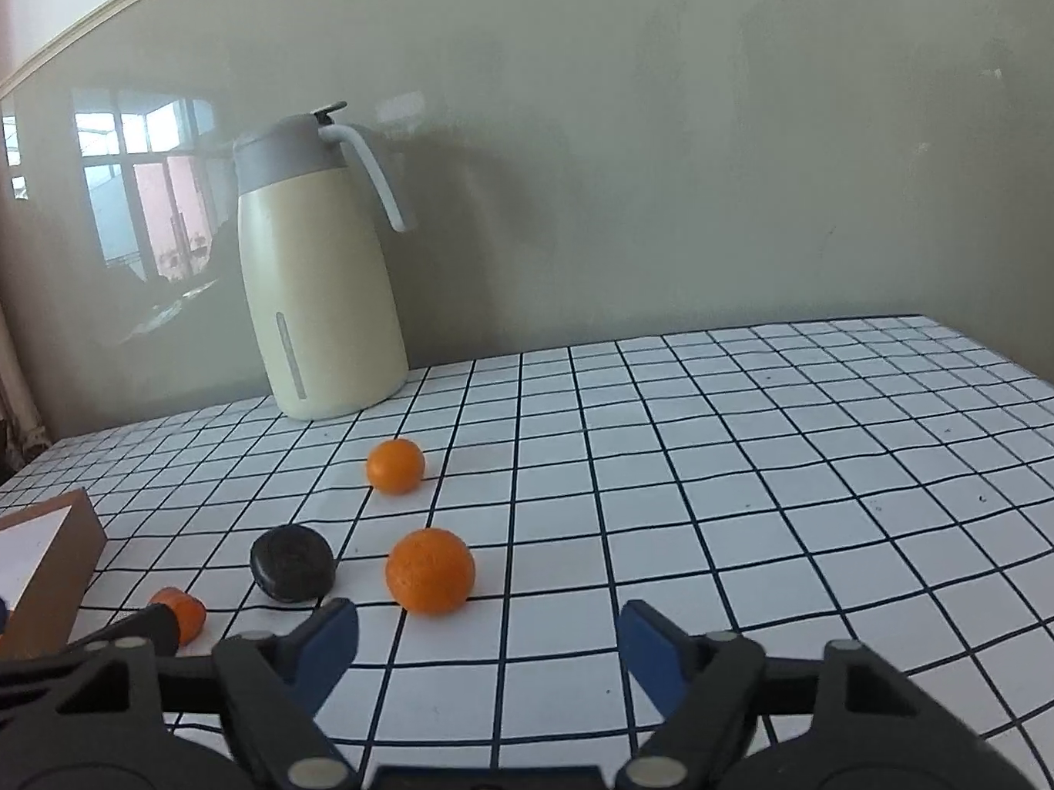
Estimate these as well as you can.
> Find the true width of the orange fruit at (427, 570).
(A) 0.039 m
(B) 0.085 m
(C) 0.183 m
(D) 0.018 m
A
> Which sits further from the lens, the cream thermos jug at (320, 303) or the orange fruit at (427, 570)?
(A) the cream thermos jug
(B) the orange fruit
A
